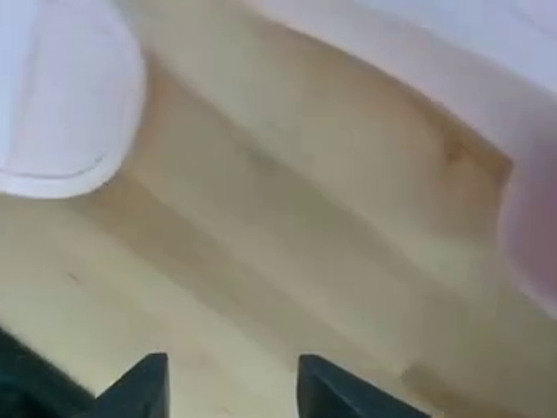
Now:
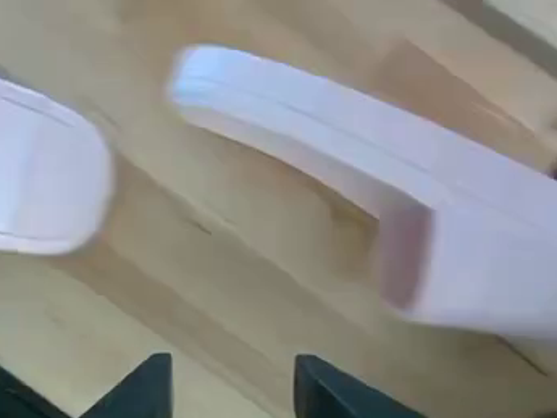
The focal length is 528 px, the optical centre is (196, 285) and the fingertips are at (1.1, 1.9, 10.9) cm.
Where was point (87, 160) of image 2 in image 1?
[112, 66]
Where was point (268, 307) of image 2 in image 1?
[346, 271]
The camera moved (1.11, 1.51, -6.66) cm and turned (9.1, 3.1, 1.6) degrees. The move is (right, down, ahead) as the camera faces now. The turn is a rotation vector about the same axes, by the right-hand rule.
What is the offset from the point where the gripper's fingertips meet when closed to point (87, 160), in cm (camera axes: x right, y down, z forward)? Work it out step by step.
In image 1: (112, 66)
Lens distortion: small
With the camera's turn undone = (112, 66) rotated by (-9.1, -3.1, -1.6) degrees = (83, 160)
Disparity in x = 83 - 87 = -4 px, too small to triangulate
Depth ≈ 25.3 cm
Right of the camera = (x - centre x) × depth / focal length = (87 - 196) × 25.3 / 528 = -5.2 cm
Down from the camera = (y - centre y) × depth / focal length = (160 - 285) × 25.3 / 528 = -6.0 cm
From the fingertips = (right, down, depth) - fingertips = (-5.2, -6.0, 25.3) - (1.1, 1.9, 10.9) = (-6.3, -7.9, 14.4) cm
Would closing now pinch that exact spot? no
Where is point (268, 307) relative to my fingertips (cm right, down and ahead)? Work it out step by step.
In image 1: (346, 271)
Lens distortion: small
With the camera's turn undone = (346, 271) rotated by (-9.1, -3.1, -1.6) degrees = (317, 351)
Disparity in x = 317 - 268 = 49 px
Pixels from centre = 317 - 196 = 121 px
Depth = (focal length × move right - pixels from centre × move ahead) / disparity = (528 × 1.11 - 121 × (-6.66)) / 49 = (586.08 - (-805.86)) / 49 = 1391.94 / 49 = 28.4 cm
Right of the camera = (x - centre x) × depth / focal length = (268 - 196) × 28.4 / 528 = 3.9 cm
Down from the camera = (y - centre y) × depth / focal length = (307 - 285) × 28.4 / 528 = 1.2 cm
From the fingertips = (right, down, depth) - fingertips = (3.9, 1.2, 28.4) - (1.1, 1.9, 10.9) = (2.8, -0.7, 17.5) cm
Would closing now pinch that exact spot? no
